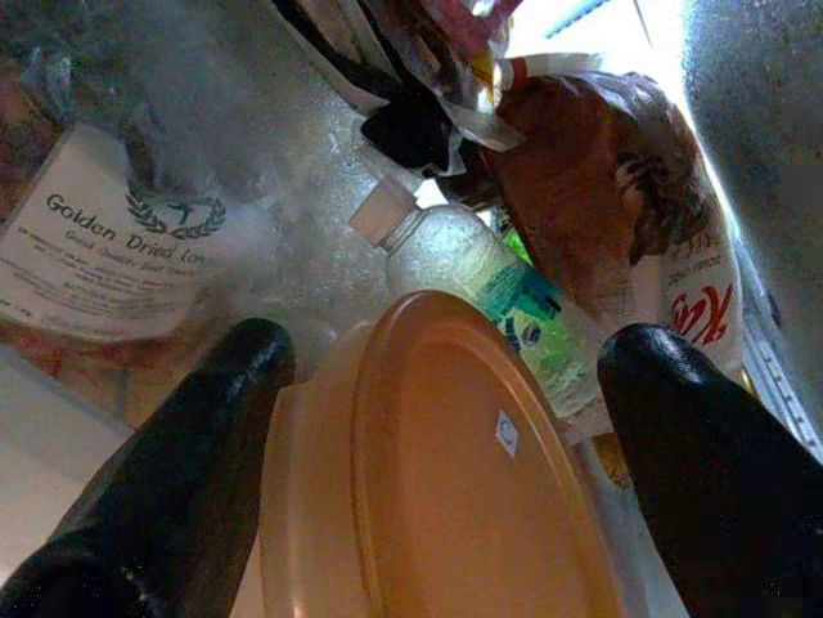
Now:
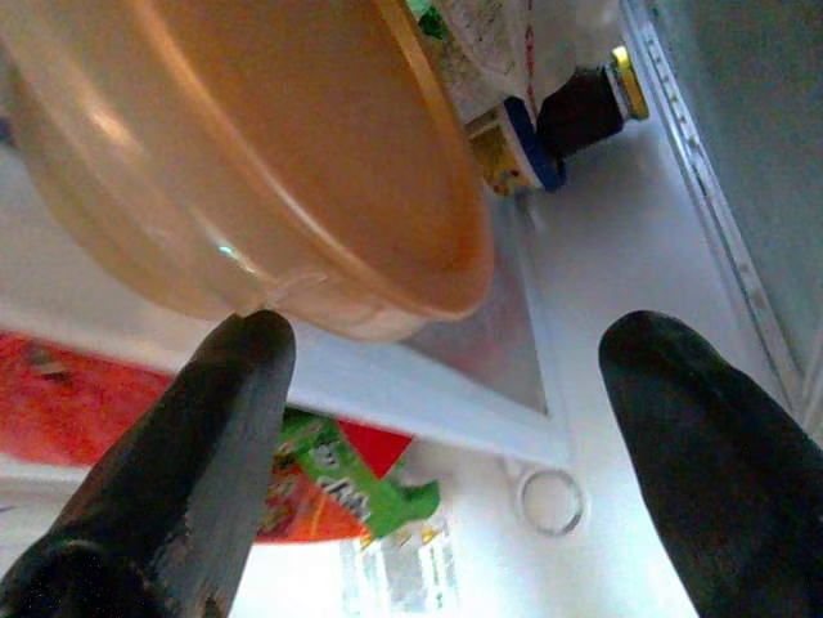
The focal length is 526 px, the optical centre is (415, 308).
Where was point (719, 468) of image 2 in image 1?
on the gripper
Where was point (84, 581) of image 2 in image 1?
on the gripper
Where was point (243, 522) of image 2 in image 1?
on the gripper
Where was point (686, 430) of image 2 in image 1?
on the gripper
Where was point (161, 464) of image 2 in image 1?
on the gripper
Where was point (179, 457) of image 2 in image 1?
on the gripper
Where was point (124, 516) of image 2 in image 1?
on the gripper
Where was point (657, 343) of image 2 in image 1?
on the gripper
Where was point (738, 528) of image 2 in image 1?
on the gripper
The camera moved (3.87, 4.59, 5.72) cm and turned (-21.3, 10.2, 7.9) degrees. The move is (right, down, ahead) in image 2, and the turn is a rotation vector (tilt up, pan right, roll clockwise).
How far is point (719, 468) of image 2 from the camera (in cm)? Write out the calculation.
In image 1: it moves with the camera, so can't triangulate
Depth ≈ 7.0 cm
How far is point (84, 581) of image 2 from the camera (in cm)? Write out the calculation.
In image 1: it moves with the camera, so can't triangulate
Depth ≈ 5.3 cm
